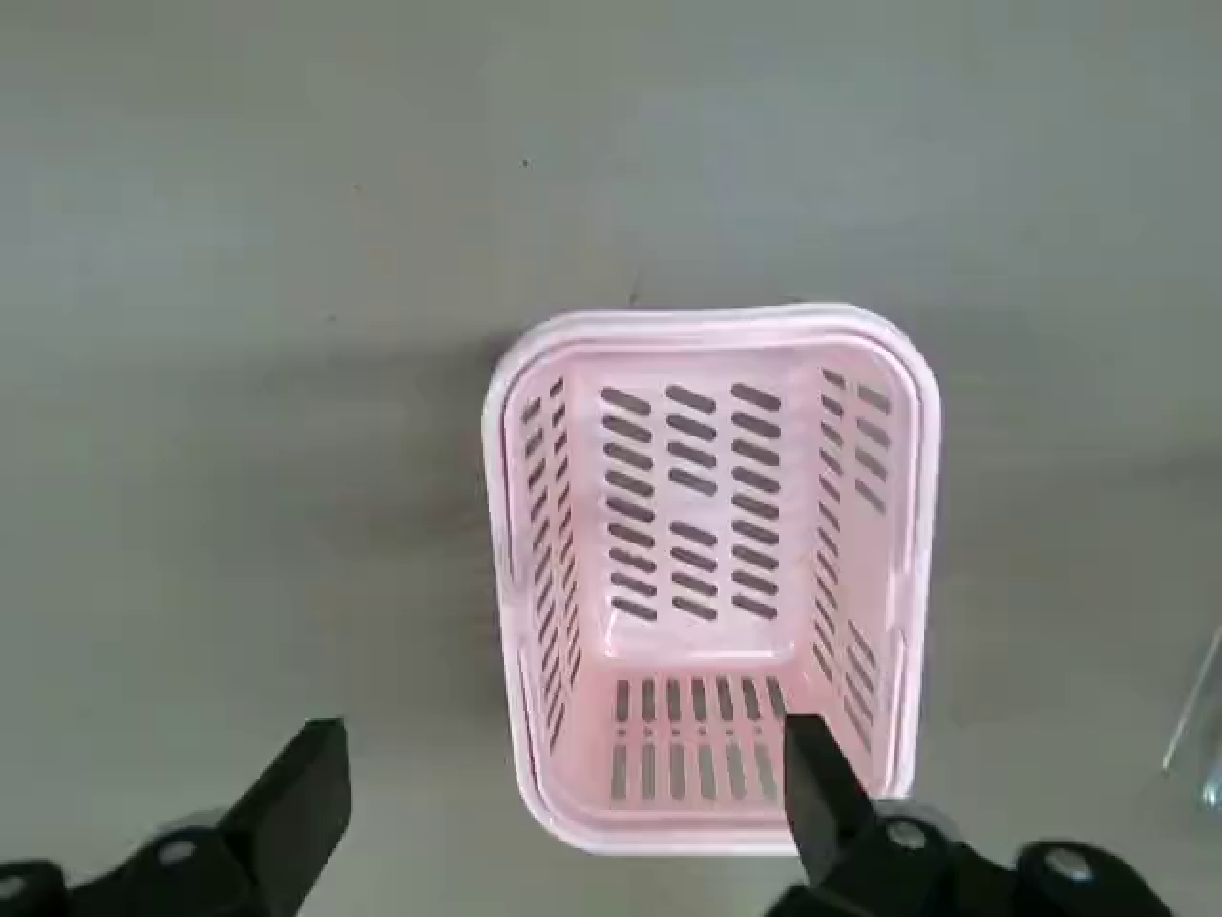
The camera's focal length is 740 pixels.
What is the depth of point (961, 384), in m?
0.460
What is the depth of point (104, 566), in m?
0.523
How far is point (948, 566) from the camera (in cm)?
49.2
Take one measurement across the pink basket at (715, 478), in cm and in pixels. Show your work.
Real size ≈ 19.7 cm
Edge pixels: (499, 590), (926, 574)
Size in the image = √((926 - 499)² + (590 - 574)²) = 427 px
